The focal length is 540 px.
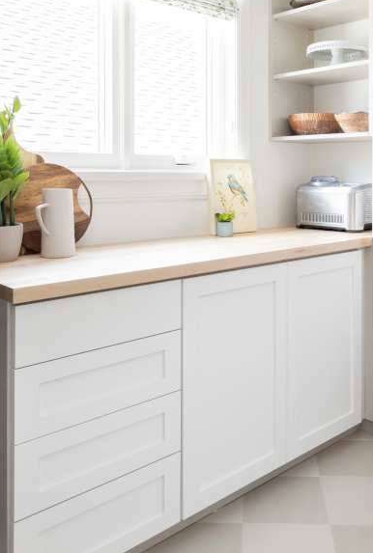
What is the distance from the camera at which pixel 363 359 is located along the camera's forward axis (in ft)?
7.86

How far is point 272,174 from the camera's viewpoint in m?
2.73

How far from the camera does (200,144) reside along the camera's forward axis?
2.48 metres

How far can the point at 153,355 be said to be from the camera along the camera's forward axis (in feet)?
5.26

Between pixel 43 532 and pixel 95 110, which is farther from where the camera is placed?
pixel 95 110

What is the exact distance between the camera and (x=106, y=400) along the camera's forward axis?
1515 millimetres

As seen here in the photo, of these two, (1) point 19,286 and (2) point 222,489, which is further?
(2) point 222,489

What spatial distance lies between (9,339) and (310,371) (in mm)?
1191

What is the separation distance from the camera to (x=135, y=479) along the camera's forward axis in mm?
1611

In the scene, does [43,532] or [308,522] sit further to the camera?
[308,522]

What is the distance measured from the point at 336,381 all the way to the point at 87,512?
113cm

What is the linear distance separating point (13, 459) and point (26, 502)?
113 mm

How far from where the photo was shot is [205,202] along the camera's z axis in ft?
8.13

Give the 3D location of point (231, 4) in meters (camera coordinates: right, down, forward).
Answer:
(0.21, -1.27, 2.40)

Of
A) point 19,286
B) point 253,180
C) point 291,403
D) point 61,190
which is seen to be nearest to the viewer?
point 19,286

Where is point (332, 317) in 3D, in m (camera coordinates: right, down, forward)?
(0.58, 0.16, 2.17)

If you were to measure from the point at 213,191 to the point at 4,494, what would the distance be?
1423 millimetres

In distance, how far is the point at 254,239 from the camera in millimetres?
2236

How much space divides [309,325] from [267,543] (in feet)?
2.38

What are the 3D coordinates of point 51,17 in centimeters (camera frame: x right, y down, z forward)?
(-51, -97, 198)

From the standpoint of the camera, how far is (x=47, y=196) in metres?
1.72

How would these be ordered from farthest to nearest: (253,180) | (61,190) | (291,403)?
(253,180) > (291,403) > (61,190)

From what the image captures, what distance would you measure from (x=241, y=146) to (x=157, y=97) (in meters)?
0.50
